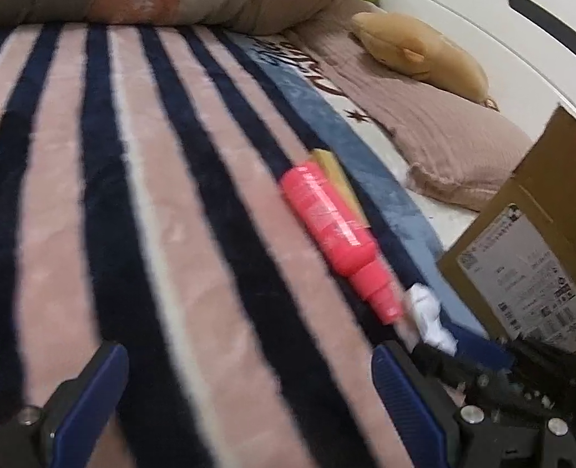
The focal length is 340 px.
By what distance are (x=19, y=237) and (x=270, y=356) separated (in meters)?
0.138

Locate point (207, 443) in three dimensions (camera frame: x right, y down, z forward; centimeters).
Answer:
(-3.0, 8.2, 11.3)

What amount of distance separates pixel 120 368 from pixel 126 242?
0.079 m

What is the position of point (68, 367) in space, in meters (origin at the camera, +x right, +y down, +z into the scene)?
(-0.085, 0.052, 0.106)

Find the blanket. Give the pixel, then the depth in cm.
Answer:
[30, 236], 13.2 cm

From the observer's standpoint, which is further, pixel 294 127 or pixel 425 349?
pixel 294 127

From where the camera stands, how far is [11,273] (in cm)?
11.6

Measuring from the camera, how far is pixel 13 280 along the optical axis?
11.5cm

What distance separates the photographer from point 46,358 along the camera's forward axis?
0.338ft

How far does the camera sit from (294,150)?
0.300 m

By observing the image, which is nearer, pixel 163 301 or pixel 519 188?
pixel 163 301

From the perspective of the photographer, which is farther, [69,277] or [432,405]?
[69,277]

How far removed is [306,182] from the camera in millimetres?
221

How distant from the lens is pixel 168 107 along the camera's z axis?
0.869ft

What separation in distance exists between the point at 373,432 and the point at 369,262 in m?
0.100

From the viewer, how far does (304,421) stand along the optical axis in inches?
5.39

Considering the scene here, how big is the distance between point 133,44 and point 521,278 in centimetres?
47.4

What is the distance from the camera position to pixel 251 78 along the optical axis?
38.8cm
